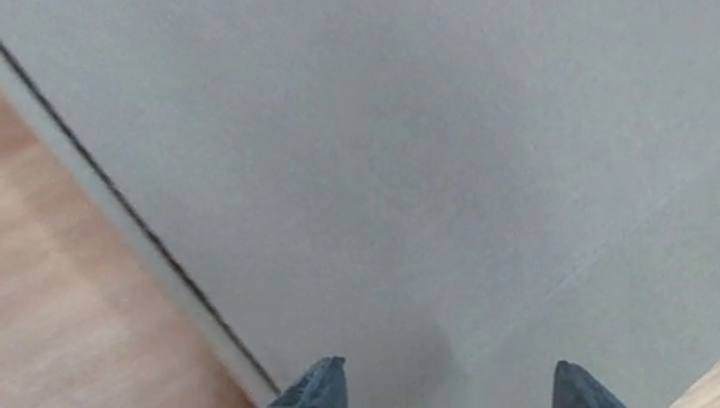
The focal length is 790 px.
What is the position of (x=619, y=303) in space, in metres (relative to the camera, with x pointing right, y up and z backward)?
(0.068, -0.026, -0.200)

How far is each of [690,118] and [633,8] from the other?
0.03 metres

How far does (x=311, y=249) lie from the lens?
178mm

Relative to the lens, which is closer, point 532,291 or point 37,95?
point 37,95

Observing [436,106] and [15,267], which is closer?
[436,106]

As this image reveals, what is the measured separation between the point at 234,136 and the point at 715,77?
124 mm

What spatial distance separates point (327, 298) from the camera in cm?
17.8

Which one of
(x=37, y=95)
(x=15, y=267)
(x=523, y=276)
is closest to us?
(x=37, y=95)

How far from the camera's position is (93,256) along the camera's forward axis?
0.23 metres

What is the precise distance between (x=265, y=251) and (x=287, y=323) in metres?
0.02

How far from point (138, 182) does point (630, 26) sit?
12.3cm

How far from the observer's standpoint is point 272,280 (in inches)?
6.93

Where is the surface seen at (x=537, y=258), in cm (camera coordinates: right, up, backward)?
(4.4, -1.4, -19.2)

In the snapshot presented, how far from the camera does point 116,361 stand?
0.23 metres

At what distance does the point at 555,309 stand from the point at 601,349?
0.02 meters

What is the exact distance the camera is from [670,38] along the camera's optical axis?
19.7cm

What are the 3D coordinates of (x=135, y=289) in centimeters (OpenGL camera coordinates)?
(-6.3, -2.5, -22.9)

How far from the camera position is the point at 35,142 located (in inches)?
9.01

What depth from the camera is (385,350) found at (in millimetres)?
182

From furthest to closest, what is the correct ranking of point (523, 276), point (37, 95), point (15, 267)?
1. point (15, 267)
2. point (523, 276)
3. point (37, 95)

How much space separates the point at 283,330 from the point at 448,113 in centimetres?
6.4

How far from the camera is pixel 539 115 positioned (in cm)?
19.1

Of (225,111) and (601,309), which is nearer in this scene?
(225,111)
